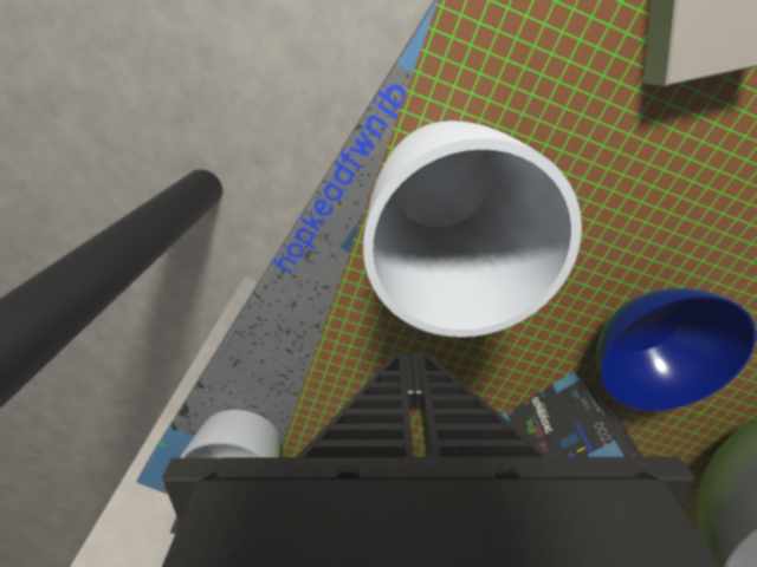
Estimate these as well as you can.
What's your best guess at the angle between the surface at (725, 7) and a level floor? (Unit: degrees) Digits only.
0

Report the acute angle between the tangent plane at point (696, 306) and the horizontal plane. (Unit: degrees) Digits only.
49

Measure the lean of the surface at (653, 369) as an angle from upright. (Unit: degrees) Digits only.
38

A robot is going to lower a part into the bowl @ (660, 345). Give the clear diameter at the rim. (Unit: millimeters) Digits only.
79

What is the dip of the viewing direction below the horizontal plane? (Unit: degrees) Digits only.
61

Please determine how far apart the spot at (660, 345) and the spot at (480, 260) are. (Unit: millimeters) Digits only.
160

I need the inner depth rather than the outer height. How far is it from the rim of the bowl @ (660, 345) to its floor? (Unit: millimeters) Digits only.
33

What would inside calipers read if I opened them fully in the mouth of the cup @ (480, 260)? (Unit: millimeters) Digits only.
67

